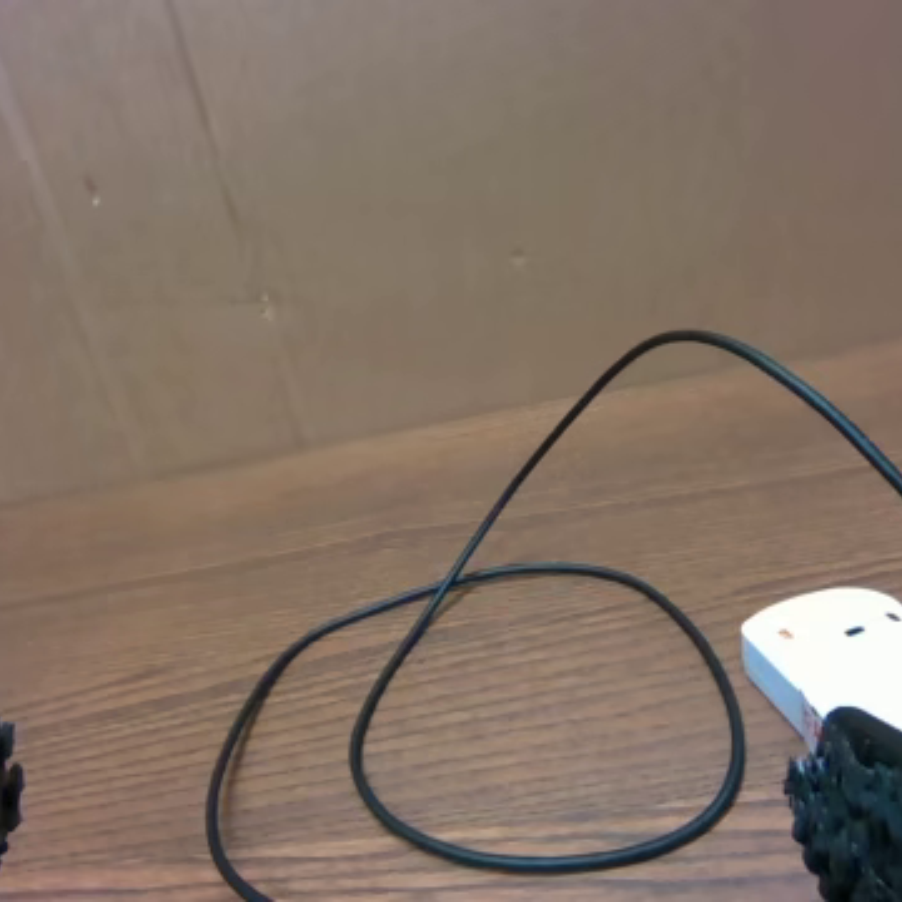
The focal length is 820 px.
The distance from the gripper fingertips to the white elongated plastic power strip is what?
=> 26.3 cm
